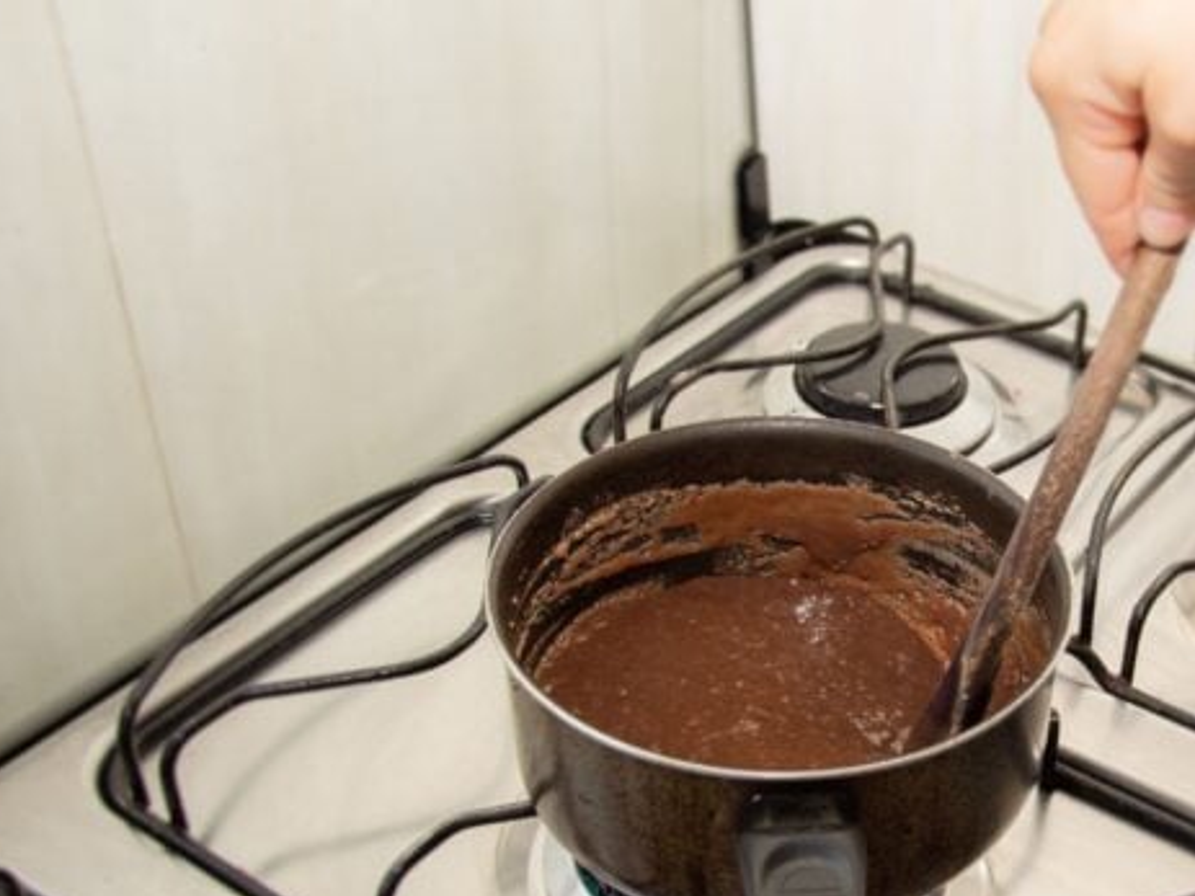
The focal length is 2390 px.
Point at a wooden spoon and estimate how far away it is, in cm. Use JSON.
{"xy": [1049, 499], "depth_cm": 73.1}
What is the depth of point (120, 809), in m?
0.811
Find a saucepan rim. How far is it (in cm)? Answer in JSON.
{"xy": [767, 424], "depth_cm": 80.0}
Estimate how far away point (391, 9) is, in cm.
92.1
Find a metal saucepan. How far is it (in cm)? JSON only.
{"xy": [739, 812], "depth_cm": 66.2}
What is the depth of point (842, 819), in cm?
66.3
